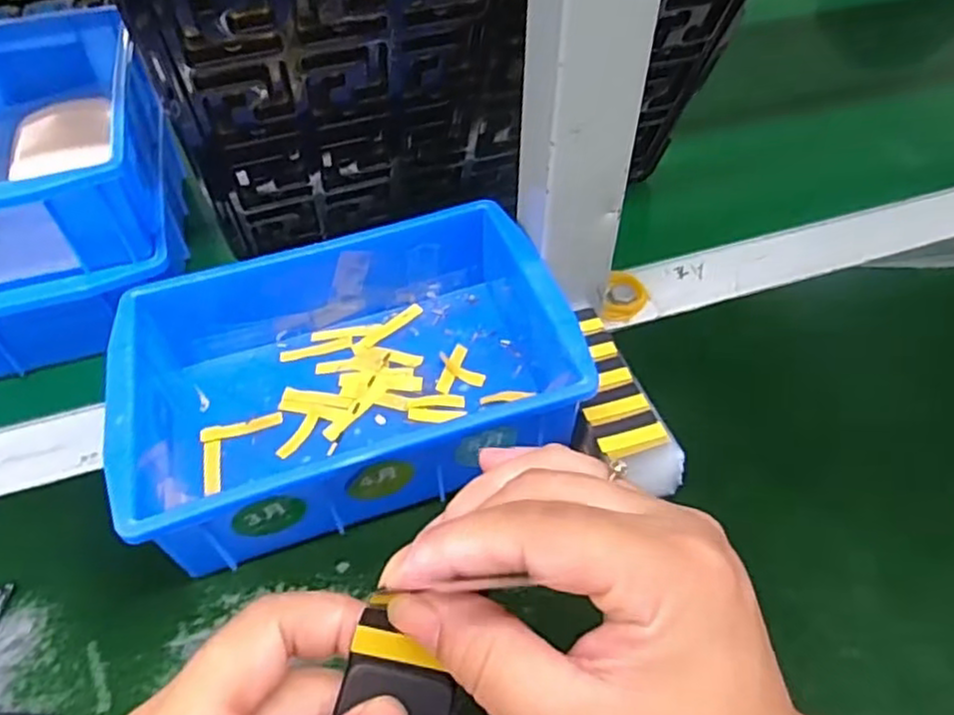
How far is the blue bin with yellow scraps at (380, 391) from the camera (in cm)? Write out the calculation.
Edge pixels: (103, 462), (580, 325)
Real span ≈ 24.2 cm
Apparent span = √((580 - 103)² + (462 - 325)²) = 496 px
Focal length ≈ 680 px
Distance from the camera = focal length · real span / apparent span = 680 · 24.2 / 496 = 33.2 cm
